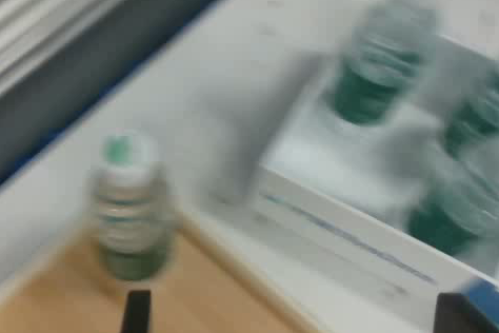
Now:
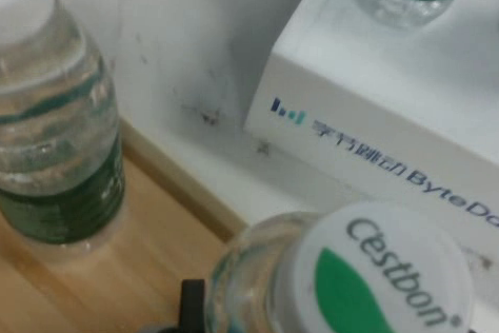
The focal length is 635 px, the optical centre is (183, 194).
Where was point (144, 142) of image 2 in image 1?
[183, 216]
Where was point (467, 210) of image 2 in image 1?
[385, 259]
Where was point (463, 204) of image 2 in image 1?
[382, 256]
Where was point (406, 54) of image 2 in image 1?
[355, 156]
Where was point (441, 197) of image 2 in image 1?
[368, 251]
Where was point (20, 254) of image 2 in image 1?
[108, 287]
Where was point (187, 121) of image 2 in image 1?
[211, 202]
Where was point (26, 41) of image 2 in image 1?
[136, 185]
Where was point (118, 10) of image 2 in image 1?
[165, 129]
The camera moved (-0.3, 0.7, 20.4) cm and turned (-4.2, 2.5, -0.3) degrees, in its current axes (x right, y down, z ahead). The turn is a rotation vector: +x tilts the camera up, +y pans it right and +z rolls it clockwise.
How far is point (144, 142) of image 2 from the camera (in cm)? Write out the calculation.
In image 1: (183, 216)
Lens distortion: small
Without the rotation = (183, 216) rotated by (4.2, -2.5, 0.3) degrees = (155, 169)
Parallax in y = 169 - 142 = 27 px
Pixels from centre = 169 - 194 = -25 px
Depth = (focal length * move down - pixels from centre * move ahead) / parallax = (635 * 0.7 - (-25) * 20.4) / 27 = (444.5 - (-510)) / 27 = 954.5 / 27 = 35.4 cm
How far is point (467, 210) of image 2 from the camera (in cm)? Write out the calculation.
In image 1: (385, 259)
Lens distortion: small
Without the rotation = (385, 259) rotated by (4.2, -2.5, 0.3) degrees = (354, 213)
Parallax in x = 354 - 467 = -113 px
Pixels from centre = 354 - 183 = 171 px
Depth = (focal length * move right - pixels from centre * move ahead) / parallax = (635 * (-0.3) - 171 * 20.4) / (-113) = (-190.5 - 3488.4) / (-113) = -3678.9 / (-113) = 32.6 cm
